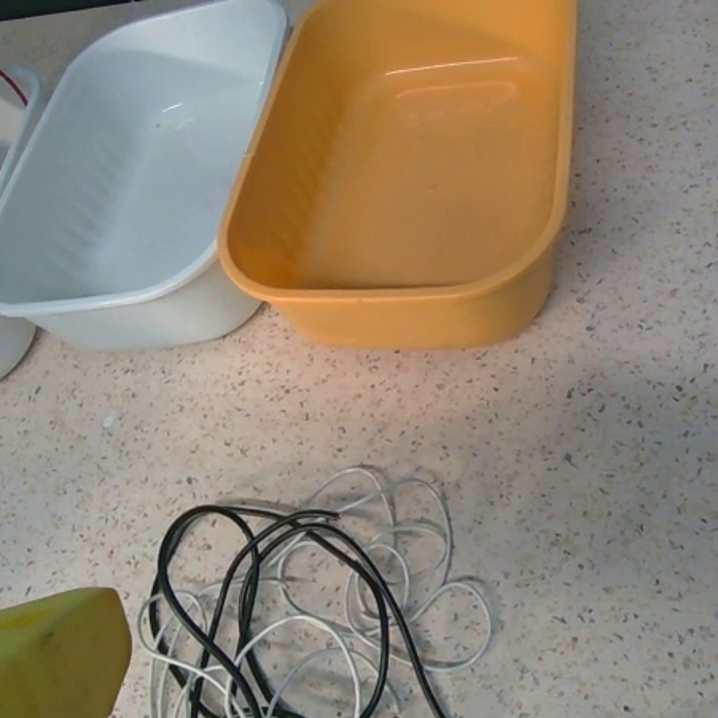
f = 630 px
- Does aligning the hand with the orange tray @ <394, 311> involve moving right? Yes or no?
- no
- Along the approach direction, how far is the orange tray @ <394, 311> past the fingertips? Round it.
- roughly 18 cm
